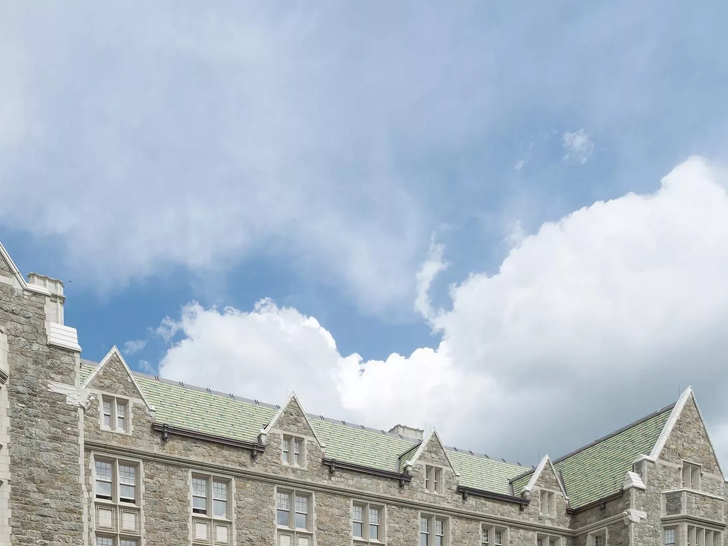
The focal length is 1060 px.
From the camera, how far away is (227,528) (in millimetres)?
38754

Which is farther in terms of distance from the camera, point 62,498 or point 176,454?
point 176,454

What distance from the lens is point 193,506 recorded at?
38.0 metres

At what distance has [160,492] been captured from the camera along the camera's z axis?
37.2m

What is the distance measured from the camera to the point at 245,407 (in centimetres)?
4413

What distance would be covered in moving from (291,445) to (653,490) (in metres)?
17.8

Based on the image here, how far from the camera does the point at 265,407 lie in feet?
148

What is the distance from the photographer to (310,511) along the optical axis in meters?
41.5

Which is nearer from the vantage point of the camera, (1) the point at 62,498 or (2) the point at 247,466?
(1) the point at 62,498

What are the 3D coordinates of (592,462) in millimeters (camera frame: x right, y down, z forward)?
(11164, 9293, 53534)

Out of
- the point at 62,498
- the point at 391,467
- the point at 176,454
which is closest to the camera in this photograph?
the point at 62,498

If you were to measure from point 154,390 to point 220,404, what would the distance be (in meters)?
3.43

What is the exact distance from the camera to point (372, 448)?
157 feet

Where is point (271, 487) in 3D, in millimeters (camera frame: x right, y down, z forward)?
(-3542, 8181, 40443)

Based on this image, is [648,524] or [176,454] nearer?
[176,454]

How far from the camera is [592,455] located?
178 ft

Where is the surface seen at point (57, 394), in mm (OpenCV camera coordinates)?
(-9188, 3660, 31159)

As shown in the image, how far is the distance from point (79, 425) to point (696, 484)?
3124 cm

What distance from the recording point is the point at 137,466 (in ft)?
121

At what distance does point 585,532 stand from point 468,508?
6.70m

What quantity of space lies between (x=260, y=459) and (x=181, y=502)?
3.93m

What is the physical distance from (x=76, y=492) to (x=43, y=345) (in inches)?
177

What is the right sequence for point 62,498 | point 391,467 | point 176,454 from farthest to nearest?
point 391,467 → point 176,454 → point 62,498
